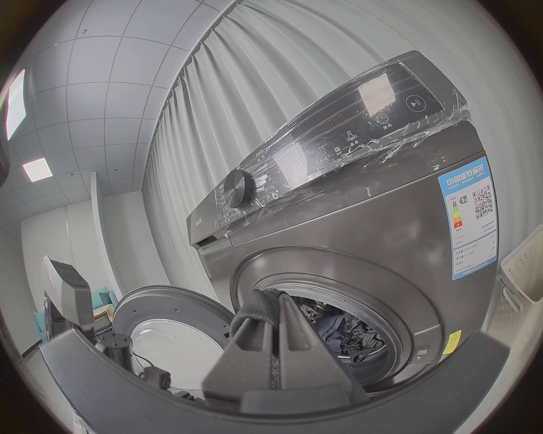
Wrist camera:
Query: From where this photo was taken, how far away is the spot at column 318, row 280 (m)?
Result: It's roughly 0.195 m from the lens.
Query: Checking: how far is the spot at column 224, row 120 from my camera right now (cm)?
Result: It's about 91.6 cm away.
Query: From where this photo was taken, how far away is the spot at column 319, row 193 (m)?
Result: Close to 0.153 m.
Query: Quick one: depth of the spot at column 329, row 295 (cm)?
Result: 18.3 cm or so.
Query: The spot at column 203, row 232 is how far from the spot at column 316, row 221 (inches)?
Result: It's about 10.4 in.
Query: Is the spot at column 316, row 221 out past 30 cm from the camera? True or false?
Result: False.
